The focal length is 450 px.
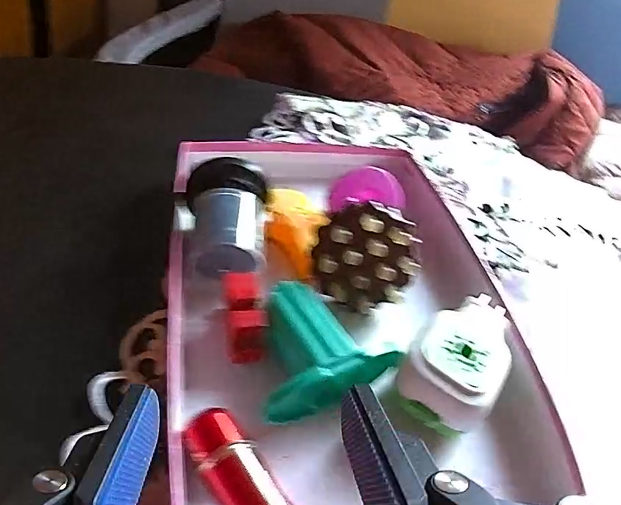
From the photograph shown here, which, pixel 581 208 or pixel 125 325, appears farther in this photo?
pixel 581 208

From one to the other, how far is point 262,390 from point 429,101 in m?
0.589

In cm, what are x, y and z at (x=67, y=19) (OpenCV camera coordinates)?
(-67.0, -68.6, 103.9)

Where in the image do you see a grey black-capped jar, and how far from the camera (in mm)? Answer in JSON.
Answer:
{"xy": [226, 216], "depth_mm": 254}

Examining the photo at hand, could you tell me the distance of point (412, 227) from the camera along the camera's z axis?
0.259m

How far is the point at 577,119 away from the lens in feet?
2.256

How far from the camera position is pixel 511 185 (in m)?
0.443

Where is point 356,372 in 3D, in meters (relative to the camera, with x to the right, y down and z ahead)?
(0.022, 0.056, 0.206)

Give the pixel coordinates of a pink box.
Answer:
[179, 348]

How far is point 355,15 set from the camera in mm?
915

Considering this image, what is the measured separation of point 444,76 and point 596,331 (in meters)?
0.585

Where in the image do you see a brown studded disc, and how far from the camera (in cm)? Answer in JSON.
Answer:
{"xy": [366, 256], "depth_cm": 25.2}

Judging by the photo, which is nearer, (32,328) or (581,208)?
(32,328)

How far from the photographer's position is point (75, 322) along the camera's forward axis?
234 millimetres

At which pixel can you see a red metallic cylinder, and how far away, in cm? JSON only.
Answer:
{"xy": [245, 484], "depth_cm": 16.2}

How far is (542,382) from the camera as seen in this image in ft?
0.717

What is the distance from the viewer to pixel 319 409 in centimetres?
21.4

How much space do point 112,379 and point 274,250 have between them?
0.444 feet

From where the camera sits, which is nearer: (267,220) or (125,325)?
(125,325)

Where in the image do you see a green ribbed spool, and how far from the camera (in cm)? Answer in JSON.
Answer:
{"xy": [310, 356], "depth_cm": 20.4}

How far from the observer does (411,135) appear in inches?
18.19

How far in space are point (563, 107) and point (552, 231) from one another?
16.96 inches

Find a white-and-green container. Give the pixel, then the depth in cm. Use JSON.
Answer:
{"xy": [454, 362], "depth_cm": 20.2}
